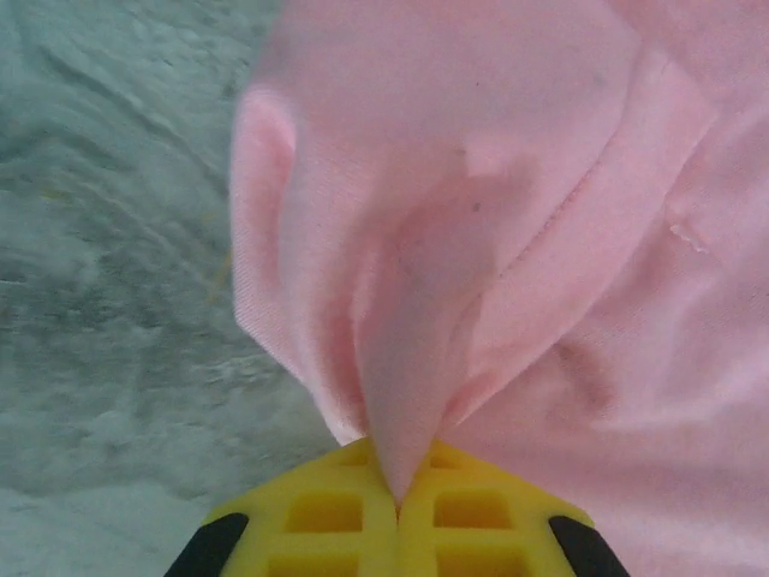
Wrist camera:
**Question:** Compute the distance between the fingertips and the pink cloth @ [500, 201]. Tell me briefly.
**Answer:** 58 mm away.

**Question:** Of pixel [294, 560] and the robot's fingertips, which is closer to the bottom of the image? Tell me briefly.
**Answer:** Pixel [294, 560] is nearer the bottom of the image than the robot's fingertips.

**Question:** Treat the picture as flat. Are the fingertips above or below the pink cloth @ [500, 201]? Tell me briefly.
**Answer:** In the picture, the fingertips are below the pink cloth @ [500, 201].

